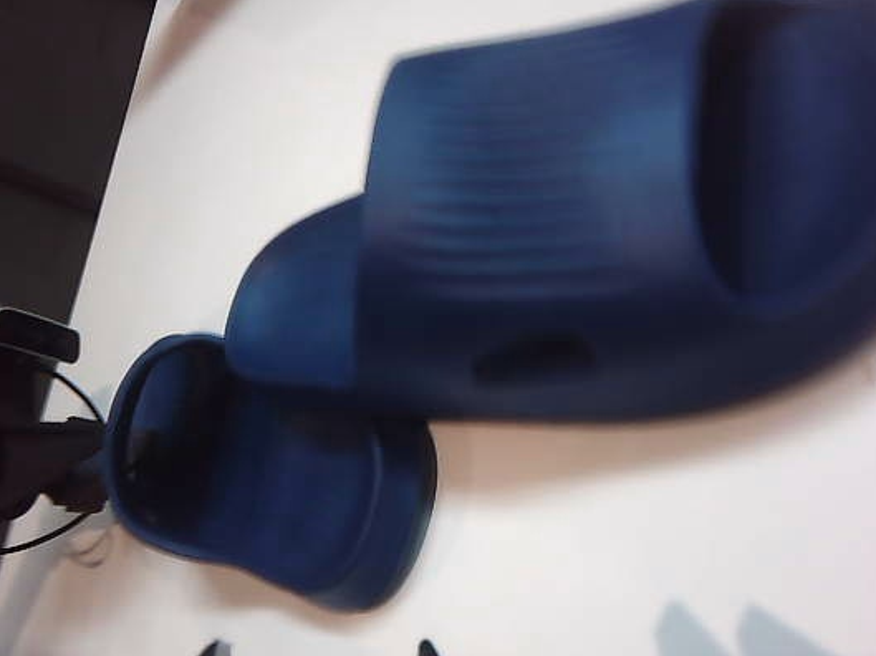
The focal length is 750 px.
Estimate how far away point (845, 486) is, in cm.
18.5
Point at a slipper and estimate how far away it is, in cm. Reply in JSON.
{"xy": [640, 217], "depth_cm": 18.6}
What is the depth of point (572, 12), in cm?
31.8
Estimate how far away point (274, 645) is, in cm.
34.7
